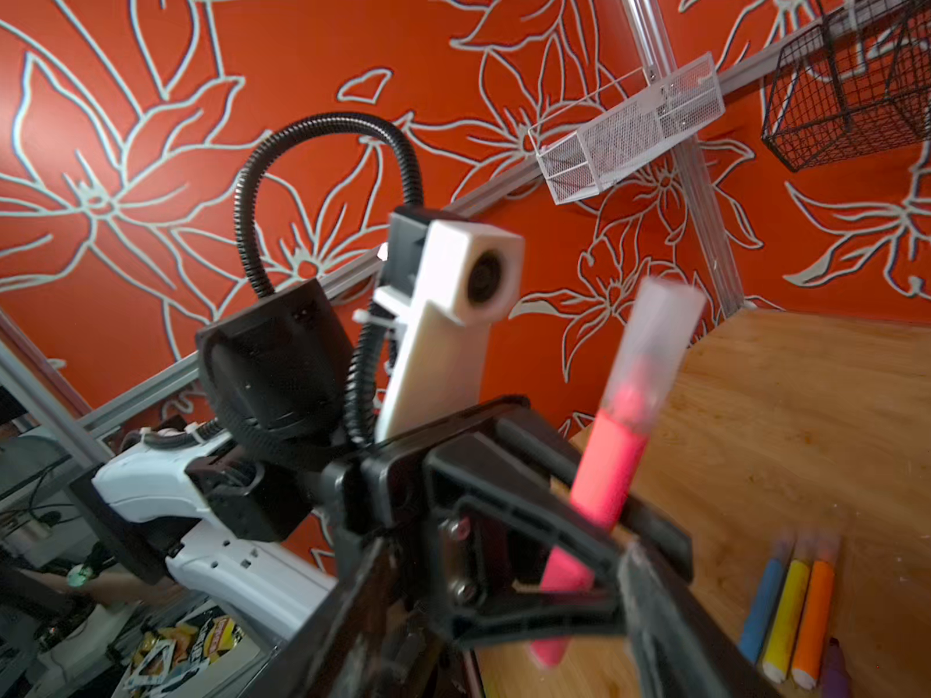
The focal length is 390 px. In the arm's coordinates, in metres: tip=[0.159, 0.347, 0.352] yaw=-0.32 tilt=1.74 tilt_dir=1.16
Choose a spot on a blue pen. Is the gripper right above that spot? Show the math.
Blue pen: at (755, 631)
Going straight down, the gripper lands: below the image
Offset right in the image ~ 0.077 m
Offset up in the image ~ 0.178 m
Image right, in the arm's axes = (cos(yaw), sin(yaw)) = (cos(-0.32), sin(-0.32)) = (0.949, -0.315)
Image up, in the arm's axes = (-sin(yaw), cos(yaw)) = (0.315, 0.949)
Move = offset right * image right + offset up * image up = 0.077 * (0.949, -0.315) + 0.178 * (0.315, 0.949) = (0.129, 0.145) m
New position = tip + move = (0.159, 0.347) + (0.129, 0.145) = (0.288, 0.492) m
Length of the move = sqrt(0.129**2 + 0.145**2) = 0.194 m
Lined up (within 0.02 m)? 0.194 >= 0.02, so no
